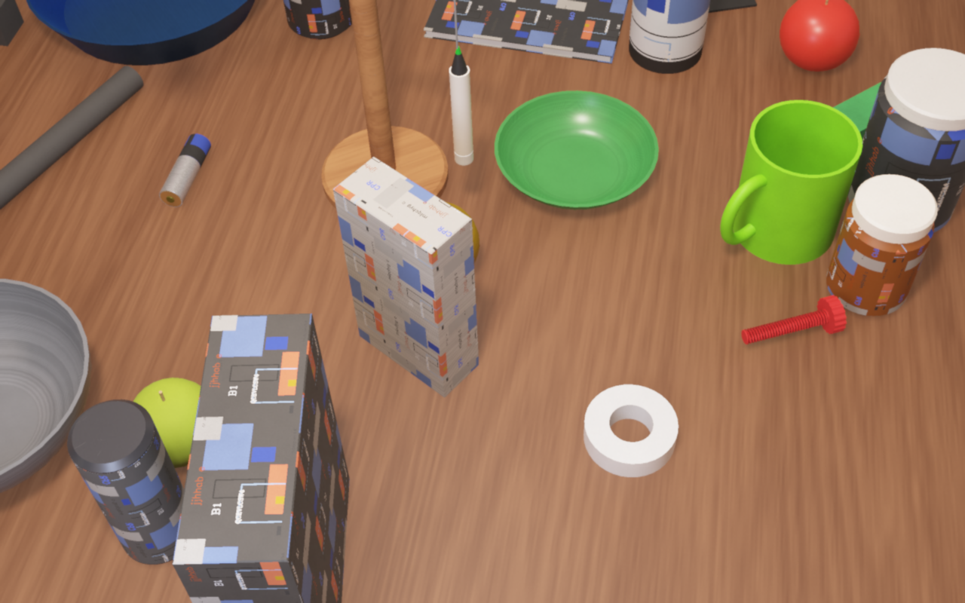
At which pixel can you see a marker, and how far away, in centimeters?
[461,109], 90.8 centimeters

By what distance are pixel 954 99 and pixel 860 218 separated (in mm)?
119

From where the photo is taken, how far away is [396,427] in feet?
2.93

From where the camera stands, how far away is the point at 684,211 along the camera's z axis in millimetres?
1016

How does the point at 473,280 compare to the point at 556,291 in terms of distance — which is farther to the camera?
the point at 556,291

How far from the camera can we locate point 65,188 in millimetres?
1052

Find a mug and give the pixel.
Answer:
(786, 199)

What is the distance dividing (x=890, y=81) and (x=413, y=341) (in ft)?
1.35

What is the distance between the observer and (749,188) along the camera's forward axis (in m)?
0.91

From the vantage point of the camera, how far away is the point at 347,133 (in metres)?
1.08

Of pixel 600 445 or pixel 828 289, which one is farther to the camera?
pixel 828 289

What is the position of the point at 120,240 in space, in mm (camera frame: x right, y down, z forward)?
(-305, -51, 1012)

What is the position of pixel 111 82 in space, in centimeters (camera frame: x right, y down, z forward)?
(-33.9, -20.0, 109.7)

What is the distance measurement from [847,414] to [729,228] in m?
0.17

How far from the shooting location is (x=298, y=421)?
66.3cm

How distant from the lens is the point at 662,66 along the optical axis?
1116mm

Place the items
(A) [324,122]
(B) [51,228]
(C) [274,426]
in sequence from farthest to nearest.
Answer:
(A) [324,122]
(B) [51,228]
(C) [274,426]

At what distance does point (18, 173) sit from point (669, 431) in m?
0.59

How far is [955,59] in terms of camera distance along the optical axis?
0.92 metres
